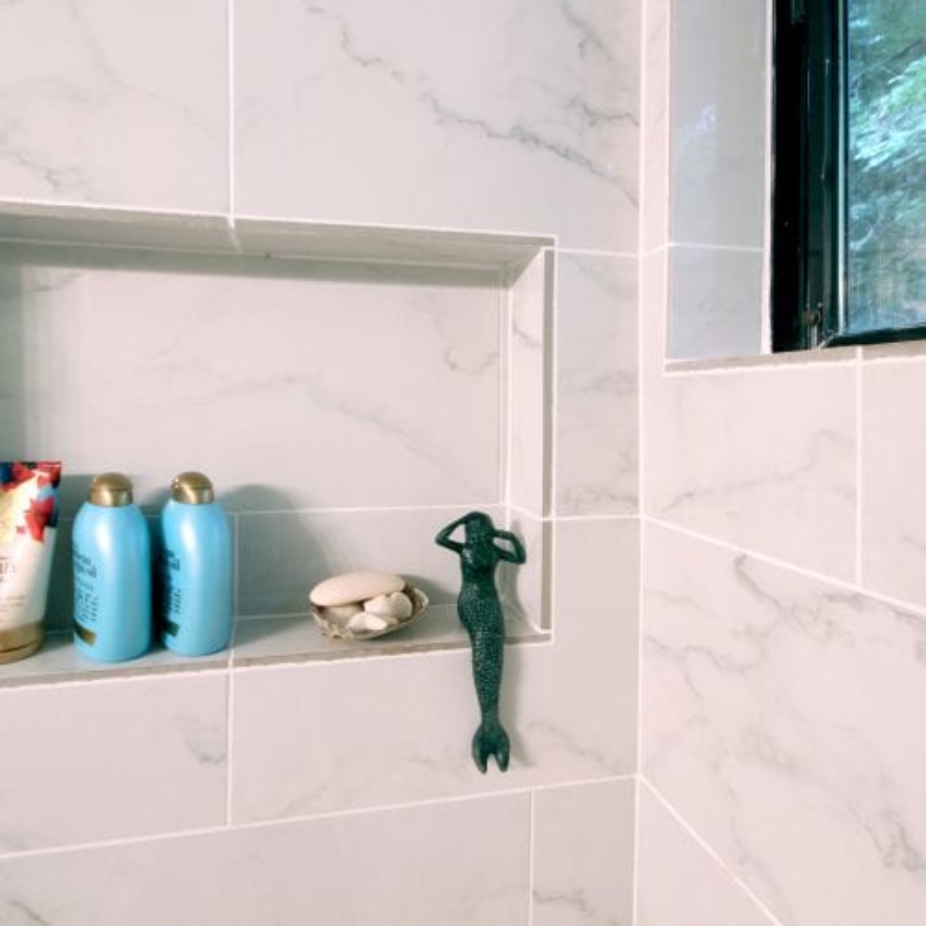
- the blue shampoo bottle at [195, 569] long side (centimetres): 17.8
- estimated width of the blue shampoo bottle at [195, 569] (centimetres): 6.7
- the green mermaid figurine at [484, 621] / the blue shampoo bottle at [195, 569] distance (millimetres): 289
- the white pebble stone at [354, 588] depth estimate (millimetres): 1032
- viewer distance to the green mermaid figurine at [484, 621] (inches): 39.9
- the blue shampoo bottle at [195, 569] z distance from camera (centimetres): 98.3
